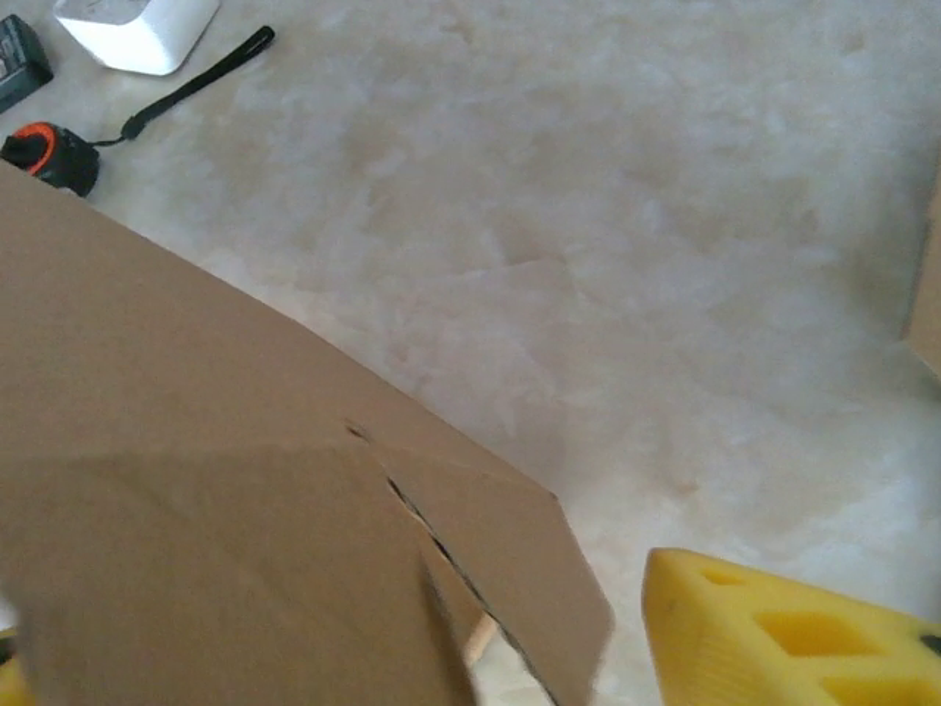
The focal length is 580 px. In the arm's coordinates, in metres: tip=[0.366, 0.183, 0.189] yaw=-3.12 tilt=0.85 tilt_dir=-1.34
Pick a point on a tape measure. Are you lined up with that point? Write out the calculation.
Tape measure: at (52, 155)
Where the gripper would land if it went straight down: (562, 581)
Error right in the image ≈ -0.306 m
Error up in the image ≈ 0.256 m
Image right, in the arm's axes = (cos(yaw), sin(yaw)) = (cos(-3.12), sin(-3.12)) = (-1.000, -0.022)
Image up, in the arm's axes = (-sin(yaw), cos(yaw)) = (0.022, -1.000)
Move = error right * image right + error up * image up = -0.306 * (-1.000, -0.022) + 0.256 * (0.022, -1.000) = (0.312, -0.249) m
Target = tip + move = (0.366, 0.183) + (0.312, -0.249) = (0.678, -0.066) m
Distance to move = sqrt(0.312^2 + (-0.249)^2) = 0.399 m
Lined up (within 0.02 m)? 0.399 >= 0.02, so no
